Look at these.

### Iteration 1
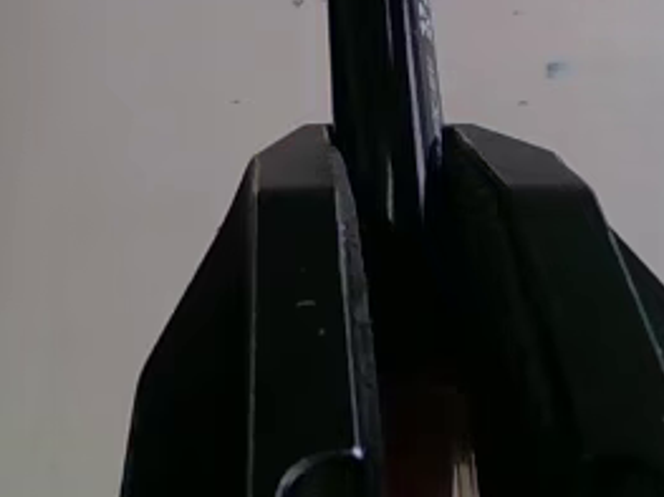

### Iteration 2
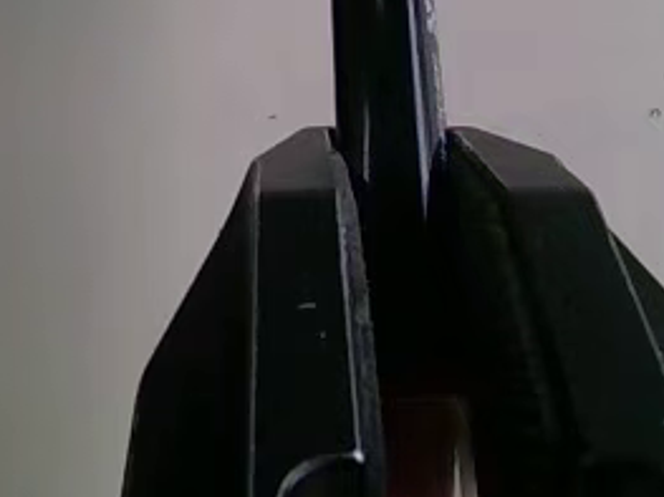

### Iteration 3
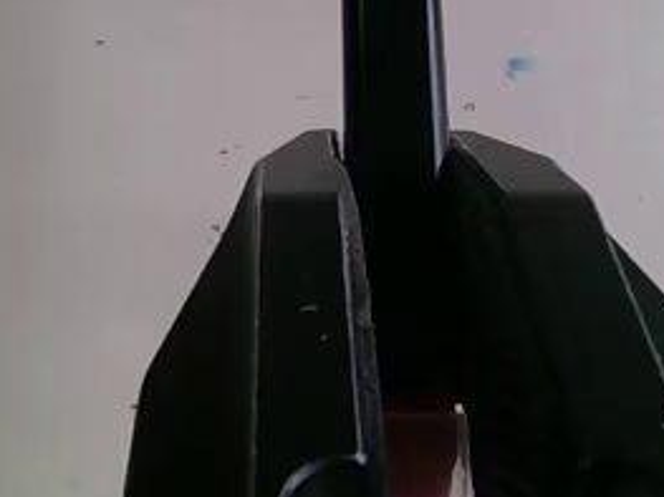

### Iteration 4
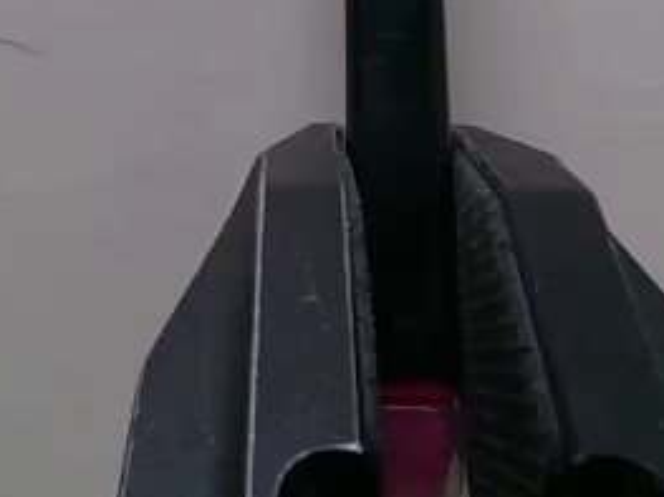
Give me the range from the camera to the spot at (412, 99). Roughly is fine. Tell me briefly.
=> Roughly 94 mm.
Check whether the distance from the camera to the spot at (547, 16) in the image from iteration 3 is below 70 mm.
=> No
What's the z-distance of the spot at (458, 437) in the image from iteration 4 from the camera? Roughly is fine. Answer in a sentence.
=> The spot at (458, 437) in the image from iteration 4 sits about 91 mm away.
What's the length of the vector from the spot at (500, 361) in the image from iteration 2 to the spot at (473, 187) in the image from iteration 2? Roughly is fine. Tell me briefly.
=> Just about 18 mm.
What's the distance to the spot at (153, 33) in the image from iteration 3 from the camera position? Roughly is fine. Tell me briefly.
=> 149 mm or so.
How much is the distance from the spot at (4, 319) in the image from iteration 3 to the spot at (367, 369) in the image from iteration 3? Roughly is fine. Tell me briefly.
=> 87 mm
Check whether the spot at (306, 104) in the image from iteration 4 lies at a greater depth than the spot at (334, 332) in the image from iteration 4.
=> Yes
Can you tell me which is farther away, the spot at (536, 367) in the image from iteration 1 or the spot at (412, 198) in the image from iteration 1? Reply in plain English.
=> The spot at (412, 198) in the image from iteration 1, I'd say.
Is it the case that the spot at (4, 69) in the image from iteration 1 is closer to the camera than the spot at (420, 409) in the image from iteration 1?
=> No
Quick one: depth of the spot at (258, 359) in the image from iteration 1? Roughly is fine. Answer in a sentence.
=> The depth is 64 mm.
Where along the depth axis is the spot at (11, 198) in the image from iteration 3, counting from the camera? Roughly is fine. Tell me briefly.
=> Around 141 mm.
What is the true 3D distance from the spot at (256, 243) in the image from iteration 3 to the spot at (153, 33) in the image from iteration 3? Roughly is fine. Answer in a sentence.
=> I'd say 85 mm.
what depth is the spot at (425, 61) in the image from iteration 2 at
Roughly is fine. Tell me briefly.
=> 92 mm or so.
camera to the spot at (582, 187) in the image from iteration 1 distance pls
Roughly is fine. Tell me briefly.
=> Roughly 79 mm from the viewpoint.
